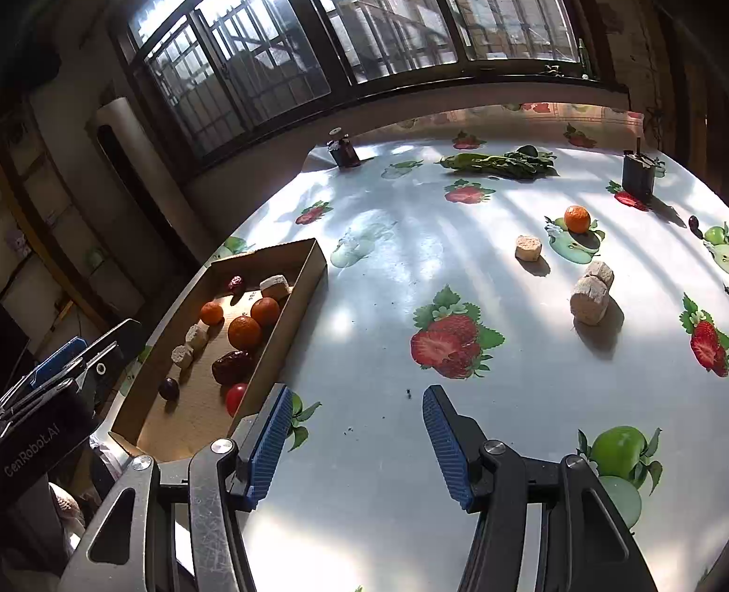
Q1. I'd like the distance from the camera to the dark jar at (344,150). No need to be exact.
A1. 63 cm

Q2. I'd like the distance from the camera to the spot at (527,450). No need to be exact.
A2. 14 cm

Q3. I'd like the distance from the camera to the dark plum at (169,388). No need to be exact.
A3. 26 cm

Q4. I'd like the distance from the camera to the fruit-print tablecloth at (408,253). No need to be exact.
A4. 32 cm

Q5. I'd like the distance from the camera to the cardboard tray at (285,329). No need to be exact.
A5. 26 cm

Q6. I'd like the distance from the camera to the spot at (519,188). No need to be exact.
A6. 35 cm

